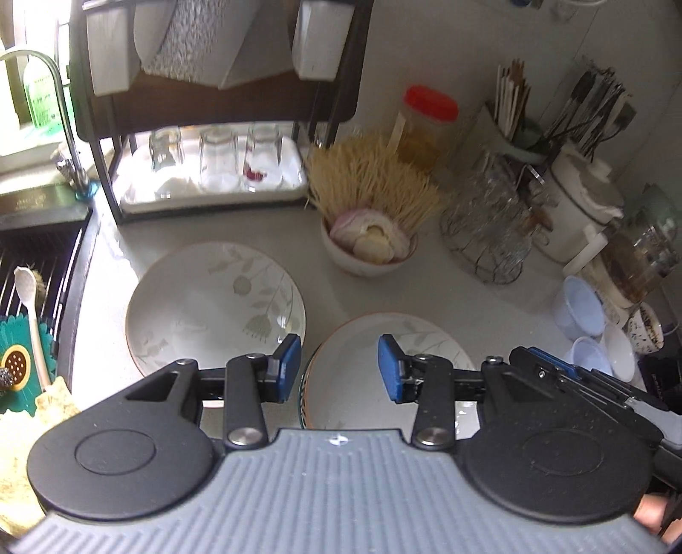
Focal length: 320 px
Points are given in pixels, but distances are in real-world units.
- How far do you reckon the spot at (550,342) is from the spot at (91,136)?
- 0.683 m
- what is distance of the spot at (496,145) to the camera
- 0.500 m
- Give me the range from the camera to the spot at (550,342).
- 0.423 m
